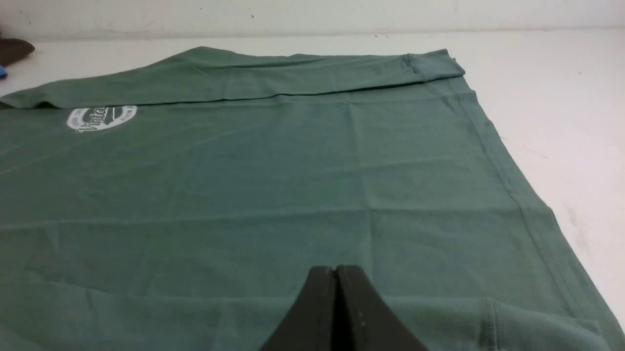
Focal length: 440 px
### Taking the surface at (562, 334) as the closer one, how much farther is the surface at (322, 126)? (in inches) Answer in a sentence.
With the surface at (562, 334) set to zero depth, the surface at (322, 126) sits at 9.3in.

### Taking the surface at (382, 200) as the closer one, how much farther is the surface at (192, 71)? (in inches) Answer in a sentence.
With the surface at (382, 200) set to zero depth, the surface at (192, 71) sits at 10.3in.

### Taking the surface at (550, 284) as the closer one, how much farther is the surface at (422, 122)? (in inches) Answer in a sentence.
With the surface at (550, 284) set to zero depth, the surface at (422, 122) sits at 7.7in.

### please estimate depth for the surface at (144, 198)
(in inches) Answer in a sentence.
Measured from the camera, the surface at (144, 198) is 16.0in away.

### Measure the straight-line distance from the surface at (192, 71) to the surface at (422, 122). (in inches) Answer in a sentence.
The estimated distance from the surface at (422, 122) to the surface at (192, 71) is 13.8in.

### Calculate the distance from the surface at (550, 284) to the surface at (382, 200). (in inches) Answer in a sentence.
The surface at (382, 200) lies at a distance from the surface at (550, 284) of about 5.6in.

